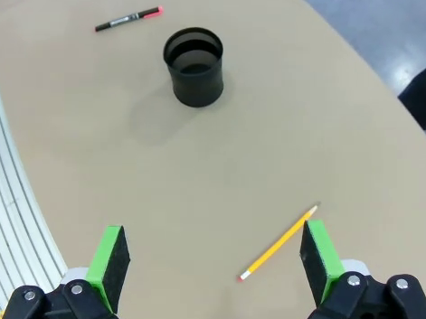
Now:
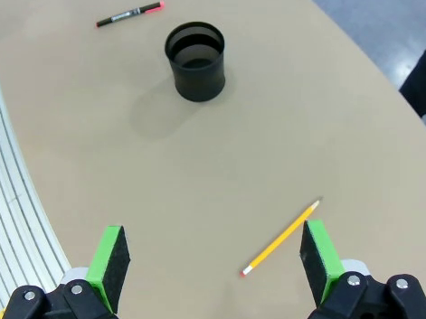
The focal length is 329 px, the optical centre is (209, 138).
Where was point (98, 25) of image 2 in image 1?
[96, 30]
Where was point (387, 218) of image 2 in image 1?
[385, 223]
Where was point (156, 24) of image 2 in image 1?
[155, 29]
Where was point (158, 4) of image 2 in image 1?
[157, 10]
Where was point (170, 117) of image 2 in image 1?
[168, 123]
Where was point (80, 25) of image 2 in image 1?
[79, 30]
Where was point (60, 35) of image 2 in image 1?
[58, 39]
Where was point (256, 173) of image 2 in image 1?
[254, 178]
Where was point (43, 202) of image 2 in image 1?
[41, 207]
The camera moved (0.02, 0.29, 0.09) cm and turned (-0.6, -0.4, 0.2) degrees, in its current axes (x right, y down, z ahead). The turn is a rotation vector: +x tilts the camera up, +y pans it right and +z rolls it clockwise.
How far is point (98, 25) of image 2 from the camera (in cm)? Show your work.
In image 1: (96, 30)
Lens distortion: too large to triangulate
Depth by eye: about 57.9 cm
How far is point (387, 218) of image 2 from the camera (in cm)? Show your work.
In image 1: (385, 223)
Lens distortion: too large to triangulate
Depth by eye: about 43.6 cm
